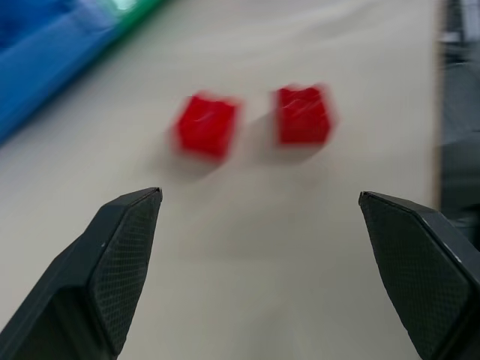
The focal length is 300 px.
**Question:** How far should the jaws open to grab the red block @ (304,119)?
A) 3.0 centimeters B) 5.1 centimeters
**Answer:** A) 3.0 centimeters

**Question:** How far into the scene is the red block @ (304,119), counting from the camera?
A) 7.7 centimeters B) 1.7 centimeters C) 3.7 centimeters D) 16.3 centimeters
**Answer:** D) 16.3 centimeters

